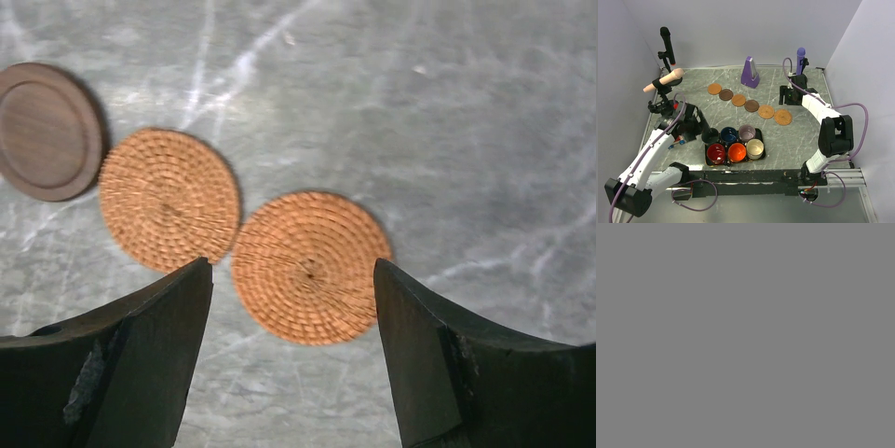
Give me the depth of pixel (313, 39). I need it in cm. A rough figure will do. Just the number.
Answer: 21
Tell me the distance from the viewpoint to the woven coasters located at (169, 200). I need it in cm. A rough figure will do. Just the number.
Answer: 24
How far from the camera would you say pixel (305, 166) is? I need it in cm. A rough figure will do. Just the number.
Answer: 23
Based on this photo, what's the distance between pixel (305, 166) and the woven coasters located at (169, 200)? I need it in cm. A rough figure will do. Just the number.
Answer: 9
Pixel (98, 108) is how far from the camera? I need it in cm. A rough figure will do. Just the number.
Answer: 24
